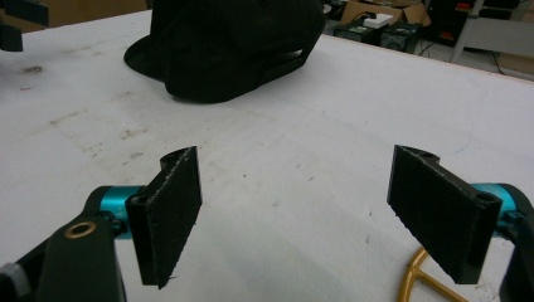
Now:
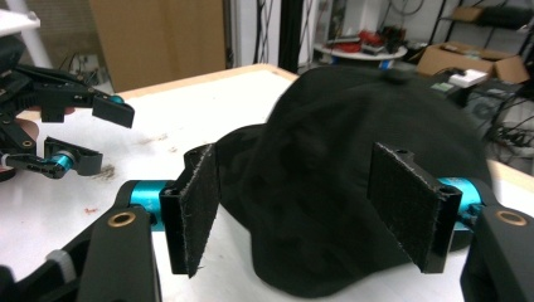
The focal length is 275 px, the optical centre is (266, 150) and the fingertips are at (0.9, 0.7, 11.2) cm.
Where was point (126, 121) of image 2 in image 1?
[42, 19]
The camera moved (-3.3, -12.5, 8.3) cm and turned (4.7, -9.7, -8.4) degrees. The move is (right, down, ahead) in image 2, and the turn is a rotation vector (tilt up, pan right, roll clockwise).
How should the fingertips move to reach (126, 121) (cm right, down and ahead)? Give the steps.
Match in image 1: (42, 19)
Lens distortion: small
Corrected for the turn = (42, 19) rotated by (-4.7, 9.7, 8.4) degrees = (133, 34)
Disparity in y = 34 - 121 = -87 px
Pixels from centre = 34 - 150 = -116 px
Depth = (focal length * move down - pixels from centre * move ahead) / disparity = (275 * (-12.5) - (-116) * 8.3) / (-87) = (-3437.5 - (-962.8)) / (-87) = -2474.7 / (-87) = 28.4 cm
Right of the camera = (x - centre x) * depth / focal length = (126 - 266) * 28.4 / 275 = -14.5 cm
Down from the camera = (y - centre y) * depth / focal length = (121 - 150) * 28.4 / 275 = -3.0 cm
Offset = (right, down, depth) - fingertips = (-14.5, -3.0, 28.4) - (0.9, 0.7, 11.2) = (-15.4, -3.7, 17.2) cm
If I closed now, would that point be between the fingertips? no
